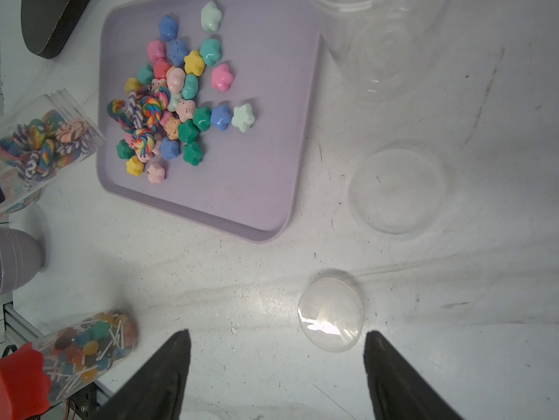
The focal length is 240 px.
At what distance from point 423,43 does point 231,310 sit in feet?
0.925

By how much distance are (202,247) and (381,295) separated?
193mm

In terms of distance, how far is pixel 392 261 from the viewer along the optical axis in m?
0.188

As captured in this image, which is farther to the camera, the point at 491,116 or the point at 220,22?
the point at 220,22

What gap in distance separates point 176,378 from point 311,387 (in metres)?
0.193

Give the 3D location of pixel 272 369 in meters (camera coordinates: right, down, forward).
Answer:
(-0.007, 0.154, 0.243)

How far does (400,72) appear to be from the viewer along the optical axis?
0.177 metres

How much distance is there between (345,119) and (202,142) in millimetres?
154

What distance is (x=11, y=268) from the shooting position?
398 mm

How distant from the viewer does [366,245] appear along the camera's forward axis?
19.6cm

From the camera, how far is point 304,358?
22.7 cm

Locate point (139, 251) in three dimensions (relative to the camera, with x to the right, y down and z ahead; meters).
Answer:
(-0.195, 0.054, 0.324)

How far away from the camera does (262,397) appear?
0.822 ft

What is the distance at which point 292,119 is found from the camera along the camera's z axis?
214mm

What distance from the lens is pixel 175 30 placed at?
0.857ft

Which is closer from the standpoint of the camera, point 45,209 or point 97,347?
point 97,347

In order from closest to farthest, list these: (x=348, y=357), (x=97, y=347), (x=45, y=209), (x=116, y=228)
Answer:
(x=348, y=357) < (x=97, y=347) < (x=116, y=228) < (x=45, y=209)

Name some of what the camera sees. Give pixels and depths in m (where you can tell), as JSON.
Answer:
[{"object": "lilac bowl", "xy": [5, 258], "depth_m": 0.393}, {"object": "clear lid", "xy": [331, 310]}, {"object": "clear disc", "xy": [397, 189]}]
